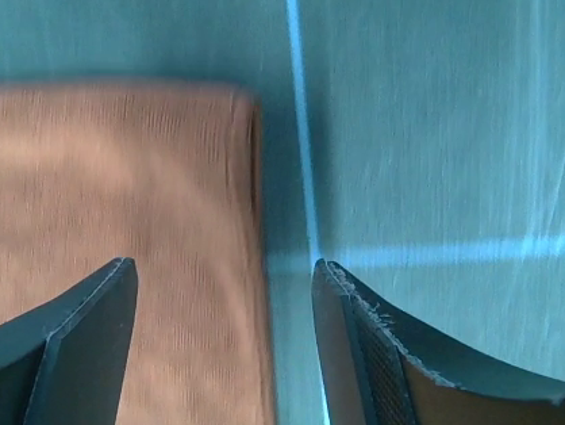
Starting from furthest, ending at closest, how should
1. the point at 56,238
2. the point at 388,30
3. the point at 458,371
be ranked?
the point at 56,238 > the point at 388,30 > the point at 458,371

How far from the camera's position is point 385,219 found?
0.176 m

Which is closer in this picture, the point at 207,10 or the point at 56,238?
the point at 207,10

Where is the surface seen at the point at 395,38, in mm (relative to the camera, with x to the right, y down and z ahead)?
(33, -52, 161)

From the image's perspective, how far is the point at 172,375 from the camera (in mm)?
193

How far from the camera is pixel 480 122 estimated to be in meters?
0.166

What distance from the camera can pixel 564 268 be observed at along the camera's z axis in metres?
0.177

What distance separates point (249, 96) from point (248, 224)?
1.64 inches

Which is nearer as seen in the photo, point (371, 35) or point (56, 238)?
point (371, 35)

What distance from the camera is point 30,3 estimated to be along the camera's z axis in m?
0.163

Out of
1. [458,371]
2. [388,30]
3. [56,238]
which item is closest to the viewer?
[458,371]

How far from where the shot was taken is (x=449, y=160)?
0.169m

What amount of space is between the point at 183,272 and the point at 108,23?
3.37 inches

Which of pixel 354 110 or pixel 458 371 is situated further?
pixel 354 110

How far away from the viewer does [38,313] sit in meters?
0.097

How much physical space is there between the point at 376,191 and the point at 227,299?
6.3cm

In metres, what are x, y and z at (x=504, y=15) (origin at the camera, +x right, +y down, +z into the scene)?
(0.063, -0.056, 0.157)

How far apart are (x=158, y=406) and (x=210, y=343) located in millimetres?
34

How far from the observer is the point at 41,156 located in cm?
17.5

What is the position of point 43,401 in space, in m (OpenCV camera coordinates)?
(-0.036, 0.028, 0.076)

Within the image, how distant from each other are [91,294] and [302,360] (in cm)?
10.2

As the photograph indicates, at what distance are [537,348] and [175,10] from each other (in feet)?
0.531

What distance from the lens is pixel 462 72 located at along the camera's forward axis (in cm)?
16.2
